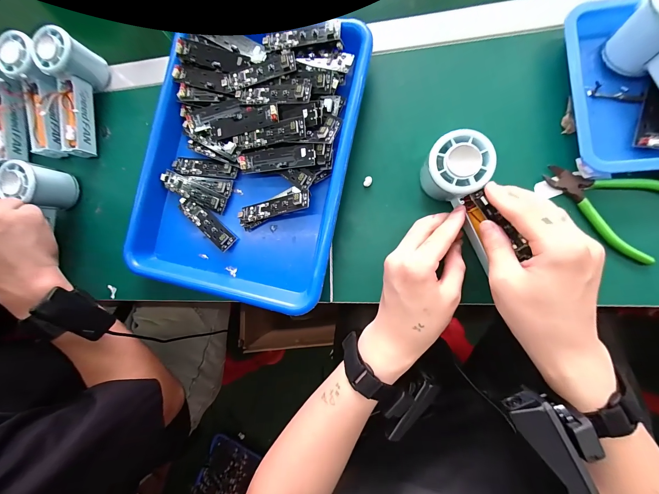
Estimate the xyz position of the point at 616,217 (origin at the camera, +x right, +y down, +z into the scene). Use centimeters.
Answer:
(28.9, -3.0, 27.9)

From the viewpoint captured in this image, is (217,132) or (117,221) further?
(117,221)

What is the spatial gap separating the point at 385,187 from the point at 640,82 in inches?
10.44

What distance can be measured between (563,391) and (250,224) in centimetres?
32.8

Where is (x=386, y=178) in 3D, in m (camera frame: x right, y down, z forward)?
(0.066, -0.080, 0.320)

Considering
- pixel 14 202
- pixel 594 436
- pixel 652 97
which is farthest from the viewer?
pixel 14 202

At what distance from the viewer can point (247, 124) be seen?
32.8 cm

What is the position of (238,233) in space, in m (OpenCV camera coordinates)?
(-0.113, -0.017, 0.343)

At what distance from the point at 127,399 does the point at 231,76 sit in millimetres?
406

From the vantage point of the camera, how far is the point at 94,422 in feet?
0.974

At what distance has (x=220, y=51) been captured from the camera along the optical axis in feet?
1.122

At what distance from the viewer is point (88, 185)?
0.404 metres

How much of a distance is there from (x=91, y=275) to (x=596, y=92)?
2.063 feet

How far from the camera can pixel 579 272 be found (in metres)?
0.194

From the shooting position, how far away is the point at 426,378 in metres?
0.276

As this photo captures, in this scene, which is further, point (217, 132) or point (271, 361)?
point (271, 361)

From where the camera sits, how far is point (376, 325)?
0.915 ft

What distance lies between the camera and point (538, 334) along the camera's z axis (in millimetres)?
209

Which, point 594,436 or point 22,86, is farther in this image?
point 22,86

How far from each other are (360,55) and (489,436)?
1.435ft

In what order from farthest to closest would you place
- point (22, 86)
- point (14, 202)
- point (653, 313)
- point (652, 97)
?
point (653, 313) → point (22, 86) → point (14, 202) → point (652, 97)

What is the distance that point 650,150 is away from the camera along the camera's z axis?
26.5 cm

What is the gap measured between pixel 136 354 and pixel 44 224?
0.629 ft
